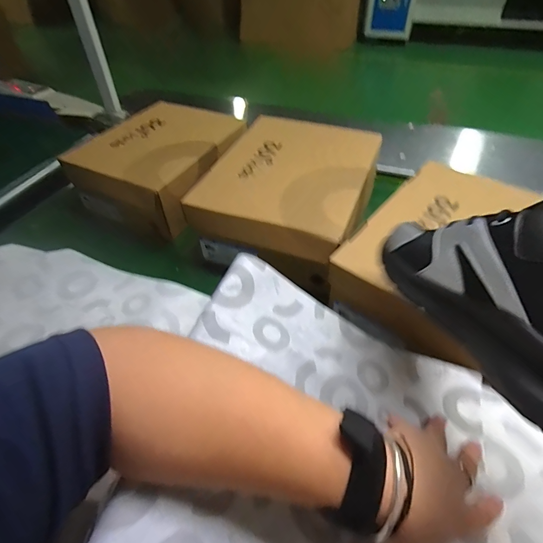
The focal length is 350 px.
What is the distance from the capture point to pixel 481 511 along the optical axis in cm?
26.4

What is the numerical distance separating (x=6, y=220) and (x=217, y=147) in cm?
43.8

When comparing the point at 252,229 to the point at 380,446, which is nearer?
the point at 380,446

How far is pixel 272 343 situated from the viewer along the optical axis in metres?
0.31

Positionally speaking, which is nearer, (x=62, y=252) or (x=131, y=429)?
(x=131, y=429)

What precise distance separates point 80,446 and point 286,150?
0.54 metres

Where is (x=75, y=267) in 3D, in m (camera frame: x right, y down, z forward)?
(-0.245, -0.006, 0.436)

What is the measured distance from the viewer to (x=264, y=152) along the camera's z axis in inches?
23.54

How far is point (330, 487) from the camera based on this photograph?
19.9 centimetres

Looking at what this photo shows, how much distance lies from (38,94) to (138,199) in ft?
2.03

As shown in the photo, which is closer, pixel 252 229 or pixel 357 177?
pixel 252 229

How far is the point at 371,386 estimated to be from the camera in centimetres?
33.7

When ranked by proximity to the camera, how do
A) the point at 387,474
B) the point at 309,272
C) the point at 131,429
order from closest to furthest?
1. the point at 131,429
2. the point at 387,474
3. the point at 309,272

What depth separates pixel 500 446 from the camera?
0.31m

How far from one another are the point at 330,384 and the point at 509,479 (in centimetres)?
16.2

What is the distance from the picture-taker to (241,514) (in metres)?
0.23

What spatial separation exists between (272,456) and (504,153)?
1.16 metres

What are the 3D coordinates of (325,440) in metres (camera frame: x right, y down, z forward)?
(0.032, 0.098, 0.203)

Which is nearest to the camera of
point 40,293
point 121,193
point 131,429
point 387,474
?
point 131,429

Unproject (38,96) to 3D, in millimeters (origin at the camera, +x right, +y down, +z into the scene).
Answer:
(-614, -461, 918)

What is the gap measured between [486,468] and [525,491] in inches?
1.19

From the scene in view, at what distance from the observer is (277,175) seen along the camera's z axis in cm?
56.7

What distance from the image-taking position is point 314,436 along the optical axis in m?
0.20
